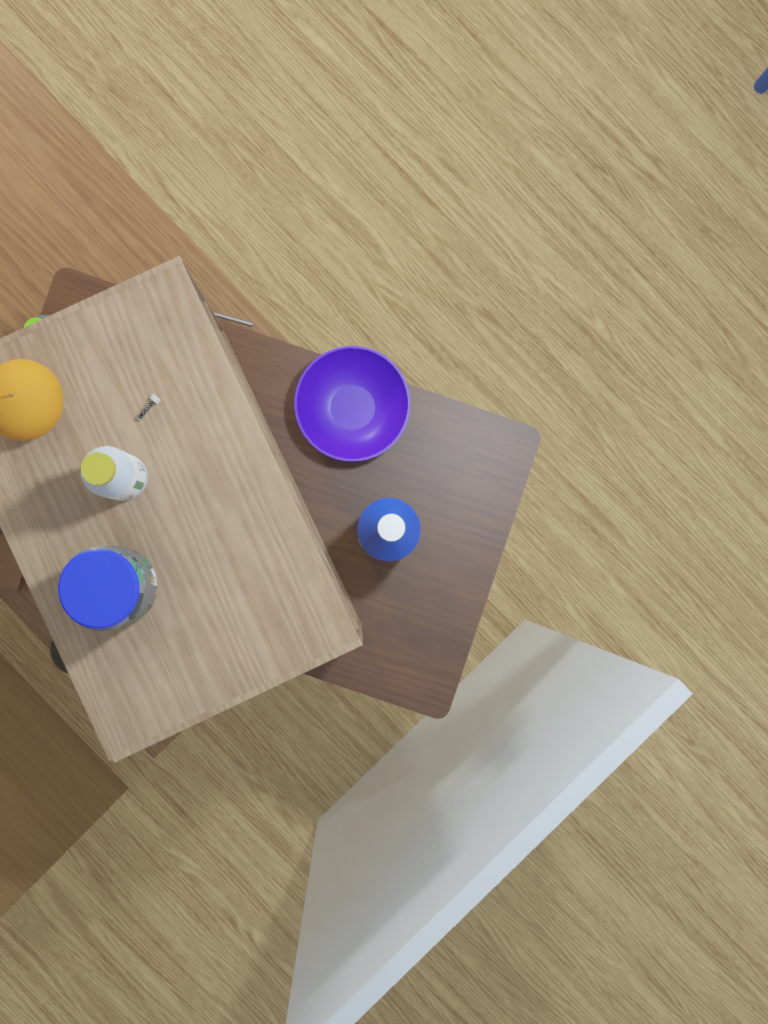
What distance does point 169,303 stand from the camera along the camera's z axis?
1.372 metres

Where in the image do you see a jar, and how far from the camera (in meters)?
(107, 587), 1.253 meters

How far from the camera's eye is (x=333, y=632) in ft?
4.477

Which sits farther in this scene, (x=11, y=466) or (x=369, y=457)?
(x=369, y=457)

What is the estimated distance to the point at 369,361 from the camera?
1773mm

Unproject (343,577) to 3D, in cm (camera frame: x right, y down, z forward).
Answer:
(-5.4, 8.8, 179.0)

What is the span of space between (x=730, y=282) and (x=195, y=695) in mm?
1567

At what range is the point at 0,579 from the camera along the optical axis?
1758 millimetres

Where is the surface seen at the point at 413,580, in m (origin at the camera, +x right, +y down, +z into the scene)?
(0.040, 0.092, 1.792)

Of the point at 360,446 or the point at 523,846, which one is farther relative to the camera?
the point at 360,446

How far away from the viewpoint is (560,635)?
2042mm

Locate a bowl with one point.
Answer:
(352, 403)

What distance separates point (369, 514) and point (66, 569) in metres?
0.439

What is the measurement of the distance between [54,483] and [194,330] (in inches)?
8.33

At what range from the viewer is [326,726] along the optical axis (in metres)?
2.484

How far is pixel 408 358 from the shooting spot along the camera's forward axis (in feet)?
8.232

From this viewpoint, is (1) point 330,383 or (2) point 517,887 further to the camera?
(2) point 517,887

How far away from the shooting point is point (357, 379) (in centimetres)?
179.4

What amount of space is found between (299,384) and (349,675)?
39.2 centimetres
